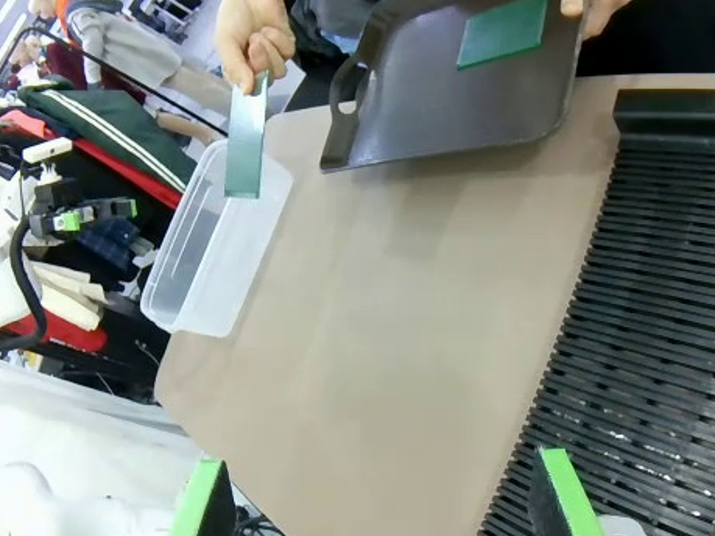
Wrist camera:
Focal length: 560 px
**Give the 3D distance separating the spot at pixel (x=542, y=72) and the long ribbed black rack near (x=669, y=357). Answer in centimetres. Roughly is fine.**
30 centimetres

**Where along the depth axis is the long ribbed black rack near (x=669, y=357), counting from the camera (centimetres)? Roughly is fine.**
37 centimetres

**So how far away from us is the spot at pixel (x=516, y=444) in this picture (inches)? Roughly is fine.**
17 inches

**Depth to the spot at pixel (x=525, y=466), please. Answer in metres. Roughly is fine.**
0.42 metres

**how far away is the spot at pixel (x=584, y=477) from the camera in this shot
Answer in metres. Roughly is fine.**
0.38 metres

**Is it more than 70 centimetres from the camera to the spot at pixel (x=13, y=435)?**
yep

